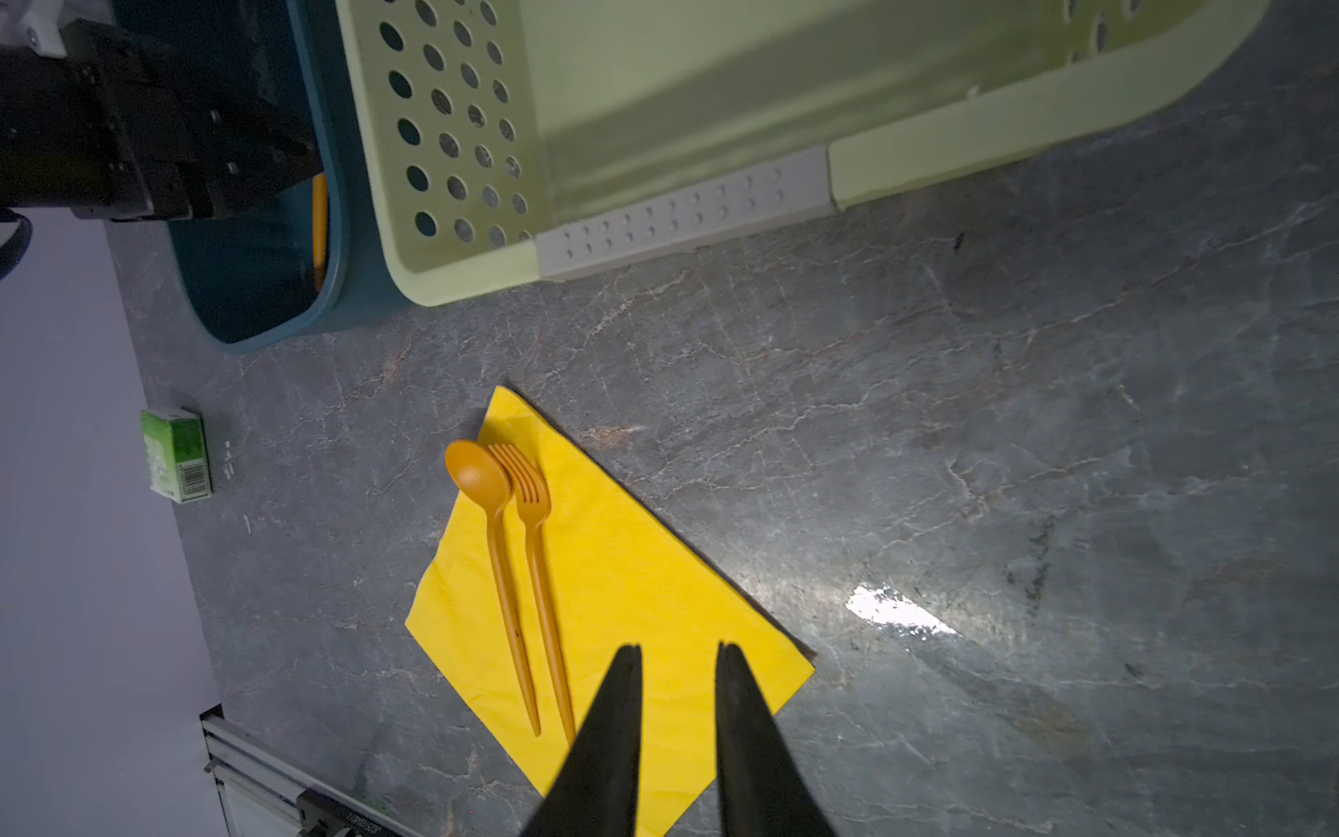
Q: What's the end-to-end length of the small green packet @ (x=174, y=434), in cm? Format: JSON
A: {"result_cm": 8.0}
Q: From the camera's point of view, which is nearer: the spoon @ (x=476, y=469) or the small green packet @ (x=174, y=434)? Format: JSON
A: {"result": "spoon"}
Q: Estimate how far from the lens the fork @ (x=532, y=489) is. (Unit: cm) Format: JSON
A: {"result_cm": 25.8}
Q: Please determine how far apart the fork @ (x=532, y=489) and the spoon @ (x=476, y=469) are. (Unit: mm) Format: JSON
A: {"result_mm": 32}
